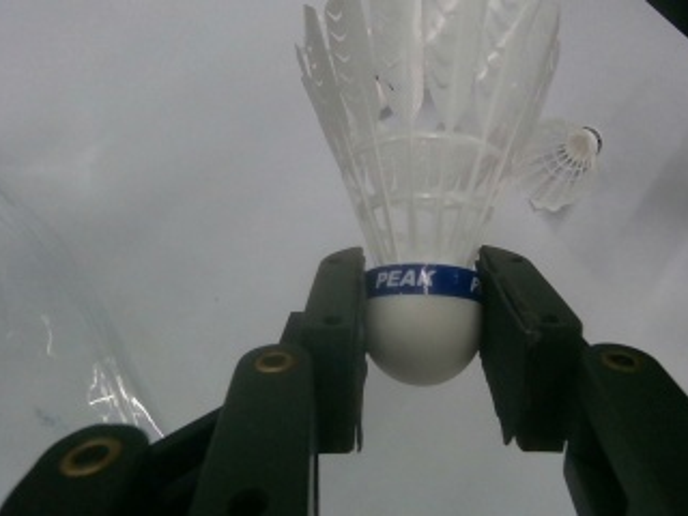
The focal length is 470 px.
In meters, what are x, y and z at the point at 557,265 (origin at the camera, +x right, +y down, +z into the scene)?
(0.149, 0.005, 0.314)

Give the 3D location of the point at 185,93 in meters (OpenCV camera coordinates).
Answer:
(-0.100, -0.104, 0.303)

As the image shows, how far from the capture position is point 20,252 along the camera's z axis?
25.3cm

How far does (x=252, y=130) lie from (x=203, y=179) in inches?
1.84

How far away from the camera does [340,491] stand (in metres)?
0.242

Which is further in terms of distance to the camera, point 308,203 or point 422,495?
point 308,203

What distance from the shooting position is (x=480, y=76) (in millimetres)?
76

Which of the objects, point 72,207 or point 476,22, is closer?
point 476,22

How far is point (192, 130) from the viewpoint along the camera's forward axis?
0.969 ft

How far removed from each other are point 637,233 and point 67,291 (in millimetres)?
377

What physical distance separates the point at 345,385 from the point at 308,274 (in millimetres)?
205

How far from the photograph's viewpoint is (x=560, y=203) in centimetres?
33.2

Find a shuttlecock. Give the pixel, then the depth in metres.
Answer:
(426, 181), 0.079 metres

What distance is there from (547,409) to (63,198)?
0.899ft

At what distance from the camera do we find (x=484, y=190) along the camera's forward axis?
81 mm

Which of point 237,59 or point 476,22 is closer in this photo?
point 476,22

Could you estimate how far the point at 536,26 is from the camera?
7.5 cm

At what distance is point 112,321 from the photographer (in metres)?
0.250
